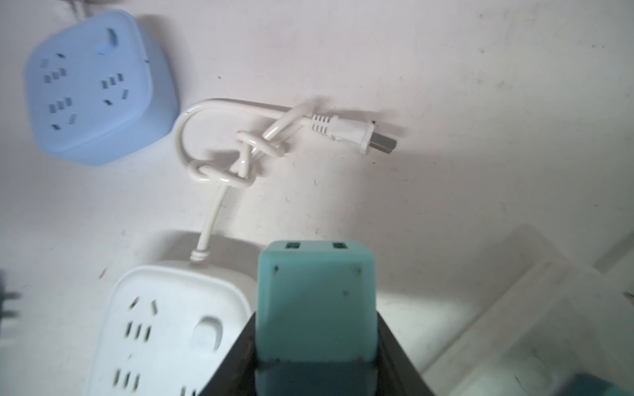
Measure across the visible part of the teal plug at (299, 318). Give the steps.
Physical size ~ 4.0 cm
Opposite edges: (255, 318), (377, 318)
Size in the image = 377 - 255 = 122 px
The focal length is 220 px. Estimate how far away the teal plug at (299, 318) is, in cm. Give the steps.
Distance = focal length * physical size / size in the image = 220 * 4.0 / 122 = 7.2 cm
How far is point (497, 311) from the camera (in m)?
0.133
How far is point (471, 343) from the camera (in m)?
0.129
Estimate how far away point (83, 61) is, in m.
0.167
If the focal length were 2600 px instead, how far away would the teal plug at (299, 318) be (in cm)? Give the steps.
Distance = focal length * physical size / size in the image = 2600 * 4.0 / 122 = 85.2 cm
